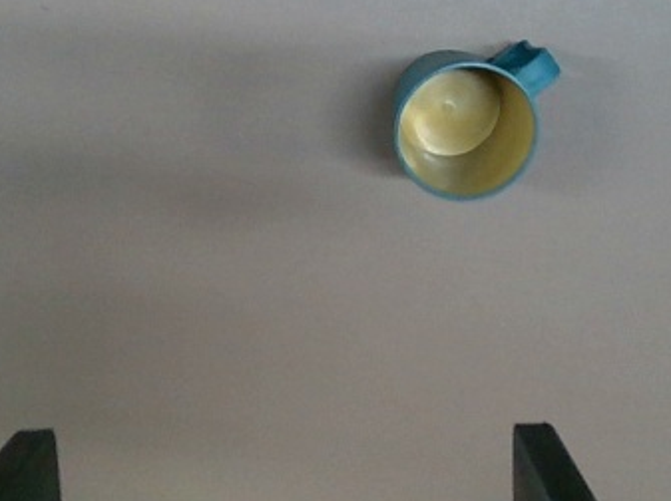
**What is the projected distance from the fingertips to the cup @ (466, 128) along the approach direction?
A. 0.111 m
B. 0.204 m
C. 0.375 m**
C

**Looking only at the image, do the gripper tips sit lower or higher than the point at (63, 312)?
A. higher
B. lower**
B

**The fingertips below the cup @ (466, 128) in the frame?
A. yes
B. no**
A

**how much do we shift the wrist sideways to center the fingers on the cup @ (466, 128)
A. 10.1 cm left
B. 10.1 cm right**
B

